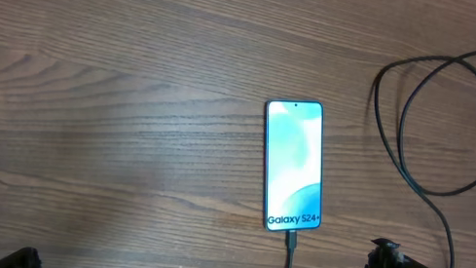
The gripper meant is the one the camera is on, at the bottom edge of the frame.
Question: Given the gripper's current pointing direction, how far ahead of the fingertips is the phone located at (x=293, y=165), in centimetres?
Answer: 27.0

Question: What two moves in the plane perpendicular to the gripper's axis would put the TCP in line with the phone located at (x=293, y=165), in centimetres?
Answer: right by 12.0; down by 11.0

